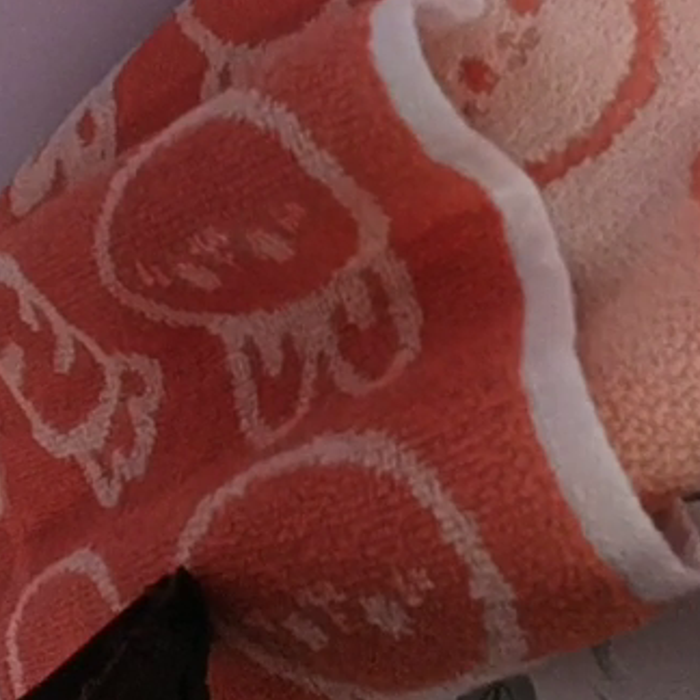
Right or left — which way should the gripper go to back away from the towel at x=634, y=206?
left

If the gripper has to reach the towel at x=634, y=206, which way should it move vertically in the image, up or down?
up

